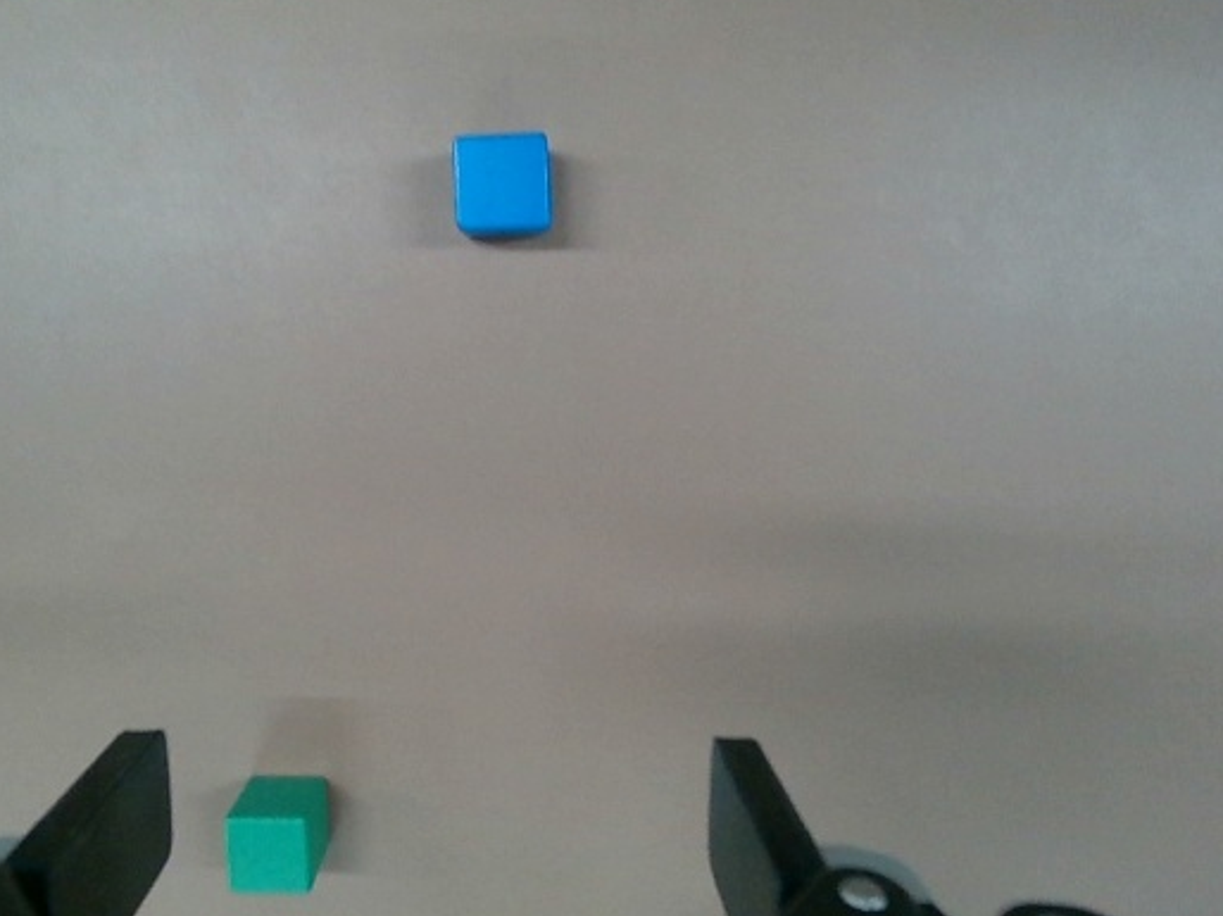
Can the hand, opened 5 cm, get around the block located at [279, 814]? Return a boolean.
false
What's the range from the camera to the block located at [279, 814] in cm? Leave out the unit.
55.2
